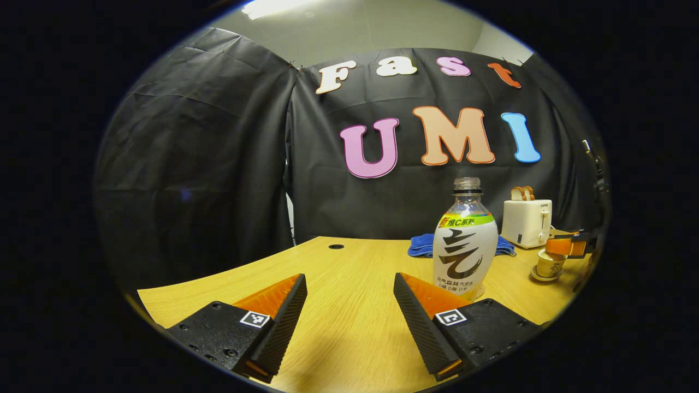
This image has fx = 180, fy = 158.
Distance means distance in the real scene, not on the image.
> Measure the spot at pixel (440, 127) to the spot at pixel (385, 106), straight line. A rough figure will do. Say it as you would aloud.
three hundred nine millimetres
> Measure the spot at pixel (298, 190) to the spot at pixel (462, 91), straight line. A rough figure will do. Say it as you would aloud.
one thousand ninety-six millimetres
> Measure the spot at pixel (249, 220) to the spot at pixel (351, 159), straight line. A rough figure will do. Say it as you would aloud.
six hundred thirteen millimetres
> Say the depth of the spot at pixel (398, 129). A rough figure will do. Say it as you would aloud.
seven hundred sixty-three millimetres
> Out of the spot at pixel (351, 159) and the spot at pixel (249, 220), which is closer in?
the spot at pixel (249, 220)
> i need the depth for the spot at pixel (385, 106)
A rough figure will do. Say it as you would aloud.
seven hundred seventy-five millimetres
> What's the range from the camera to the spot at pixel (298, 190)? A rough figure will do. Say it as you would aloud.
eight hundred ninety-three millimetres
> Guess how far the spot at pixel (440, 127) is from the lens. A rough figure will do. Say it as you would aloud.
six hundred seventy-two millimetres
